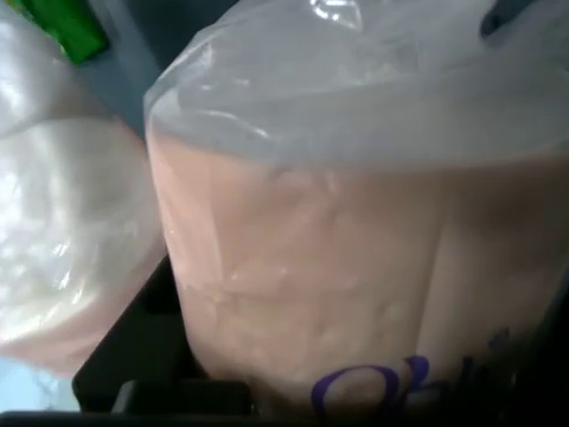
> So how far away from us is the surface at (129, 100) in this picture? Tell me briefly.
Around 0.437 m.
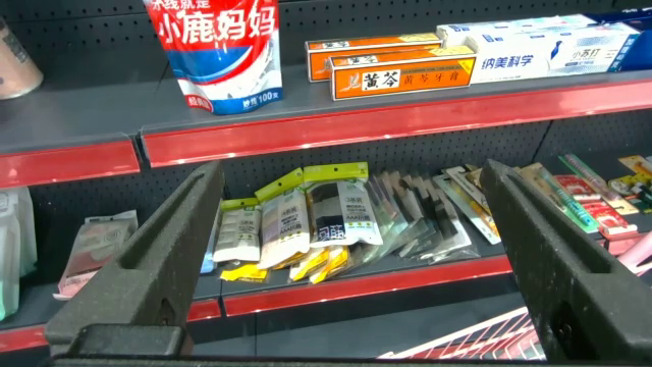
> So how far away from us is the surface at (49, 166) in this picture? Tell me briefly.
Around 0.390 m.
